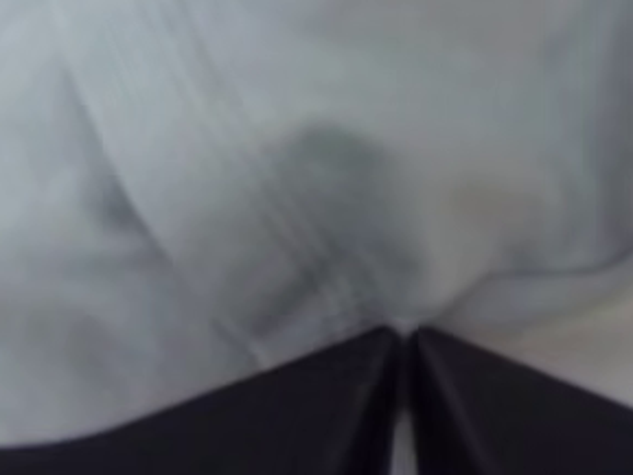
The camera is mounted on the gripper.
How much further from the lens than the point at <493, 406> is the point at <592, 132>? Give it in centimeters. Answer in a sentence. The range offset of the point at <592, 132> beyond the point at <493, 406> is 4.9 cm.
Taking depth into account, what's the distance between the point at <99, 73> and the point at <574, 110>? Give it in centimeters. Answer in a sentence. Measured in 3D, the distance from the point at <99, 73> to the point at <574, 110> is 7.5 cm.
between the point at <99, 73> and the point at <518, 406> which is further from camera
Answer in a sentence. Comparing how far the point at <99, 73> and the point at <518, 406> are from the camera, the farther is the point at <99, 73>.
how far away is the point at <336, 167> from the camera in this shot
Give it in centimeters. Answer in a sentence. Seen from the camera, the point at <336, 167> lies at a depth of 11.2 cm.
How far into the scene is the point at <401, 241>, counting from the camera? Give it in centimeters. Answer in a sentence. The z-distance from the camera to the point at <401, 241> is 11.6 cm.
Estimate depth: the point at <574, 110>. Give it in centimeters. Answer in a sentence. The point at <574, 110> sits 11.7 cm from the camera.
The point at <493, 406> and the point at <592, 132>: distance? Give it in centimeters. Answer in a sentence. Between the point at <493, 406> and the point at <592, 132>, the distance is 6.6 cm.
